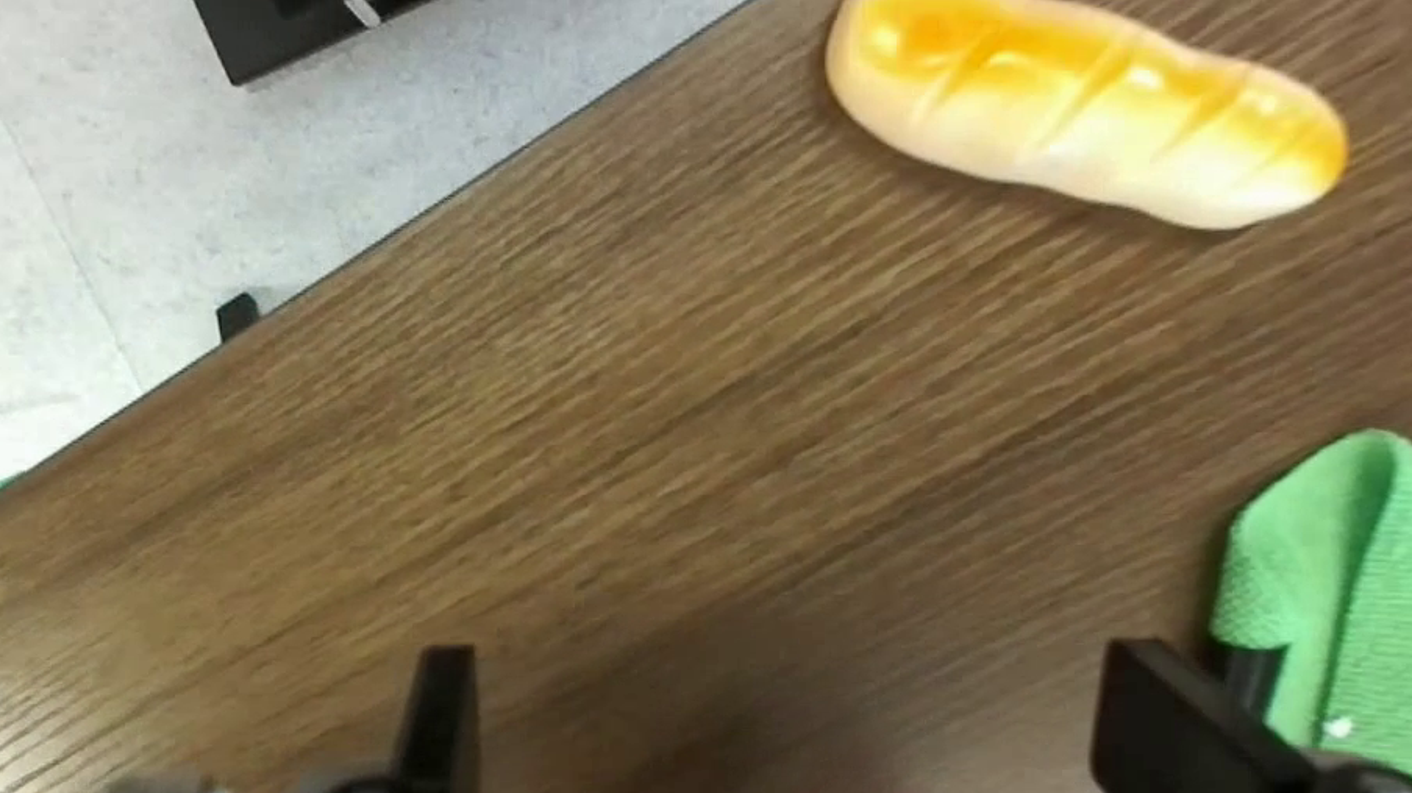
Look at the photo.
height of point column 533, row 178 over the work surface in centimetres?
0.0
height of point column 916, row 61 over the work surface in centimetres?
2.2
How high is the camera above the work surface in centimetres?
24.3
